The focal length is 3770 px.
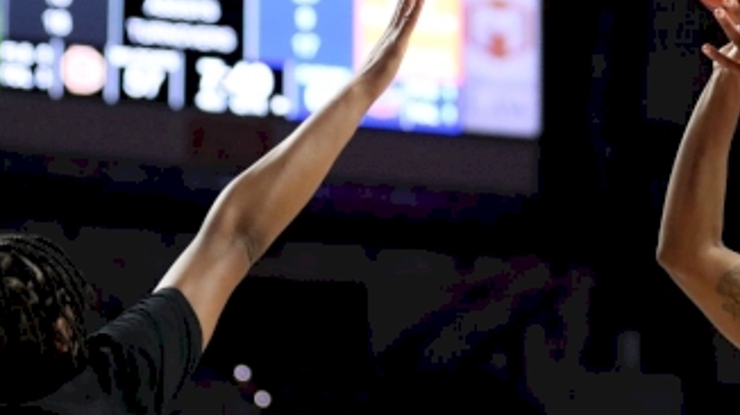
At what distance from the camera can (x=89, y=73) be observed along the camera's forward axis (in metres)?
14.3

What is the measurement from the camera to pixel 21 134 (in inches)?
557

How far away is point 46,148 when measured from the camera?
46.5 feet

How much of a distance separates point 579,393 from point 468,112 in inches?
60.3

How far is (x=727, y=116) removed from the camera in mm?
7154

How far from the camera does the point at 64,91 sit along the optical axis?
14250 mm

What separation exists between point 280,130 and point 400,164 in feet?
1.79

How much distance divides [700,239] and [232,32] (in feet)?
24.6

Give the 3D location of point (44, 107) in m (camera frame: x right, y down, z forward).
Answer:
(-1.22, -0.37, 14.19)

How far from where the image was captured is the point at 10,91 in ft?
46.3

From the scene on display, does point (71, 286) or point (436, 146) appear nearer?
point (71, 286)

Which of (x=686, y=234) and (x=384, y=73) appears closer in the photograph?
(x=384, y=73)

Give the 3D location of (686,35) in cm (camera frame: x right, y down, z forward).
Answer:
(138, -75, 1638)

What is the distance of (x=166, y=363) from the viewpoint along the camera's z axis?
4.66m

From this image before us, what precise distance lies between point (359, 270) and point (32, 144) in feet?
7.83

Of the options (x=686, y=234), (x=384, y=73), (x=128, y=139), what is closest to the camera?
(x=384, y=73)

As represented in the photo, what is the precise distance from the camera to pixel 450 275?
16356mm

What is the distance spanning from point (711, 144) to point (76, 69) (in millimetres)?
7368

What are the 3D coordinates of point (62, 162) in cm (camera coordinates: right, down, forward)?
(-121, -18, 1491)

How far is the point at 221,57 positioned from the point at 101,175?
0.88 meters

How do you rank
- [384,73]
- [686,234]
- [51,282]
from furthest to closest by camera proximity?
[686,234] → [384,73] → [51,282]

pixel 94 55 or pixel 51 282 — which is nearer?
pixel 51 282

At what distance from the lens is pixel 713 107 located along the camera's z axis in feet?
23.5
